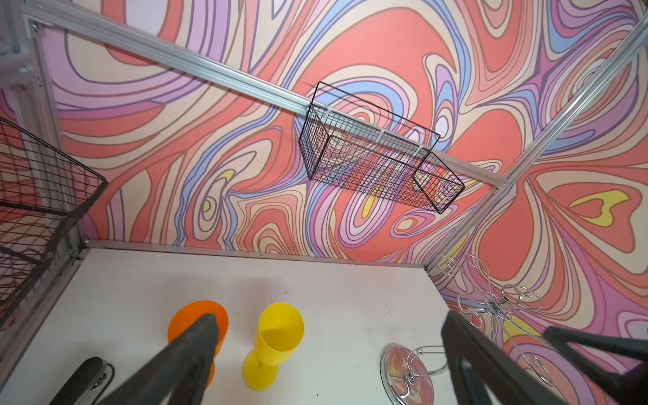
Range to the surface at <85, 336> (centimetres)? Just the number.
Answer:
41.9
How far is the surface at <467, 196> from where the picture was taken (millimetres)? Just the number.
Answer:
853
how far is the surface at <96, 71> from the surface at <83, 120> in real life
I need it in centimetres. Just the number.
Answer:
9.7
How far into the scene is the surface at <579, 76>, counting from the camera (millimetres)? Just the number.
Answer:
649
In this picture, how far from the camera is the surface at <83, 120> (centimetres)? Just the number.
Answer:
42.8
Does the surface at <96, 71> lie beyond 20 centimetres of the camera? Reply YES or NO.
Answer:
YES
